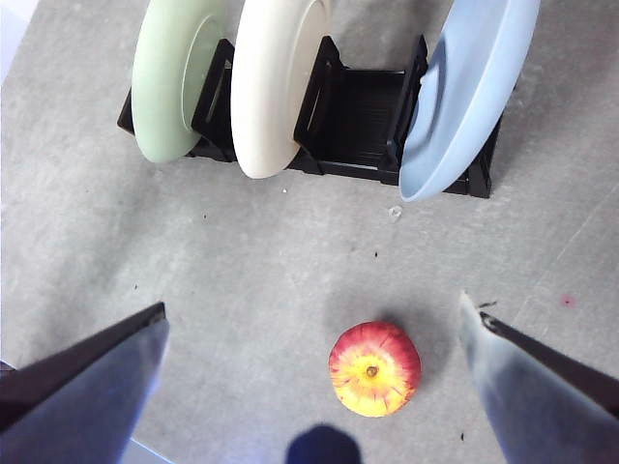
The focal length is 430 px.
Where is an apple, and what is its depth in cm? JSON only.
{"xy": [374, 362], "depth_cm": 32.5}
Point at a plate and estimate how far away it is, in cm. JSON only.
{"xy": [181, 33], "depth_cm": 37.1}
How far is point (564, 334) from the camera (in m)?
0.333
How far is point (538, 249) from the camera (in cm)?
35.6
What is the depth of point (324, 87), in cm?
43.3
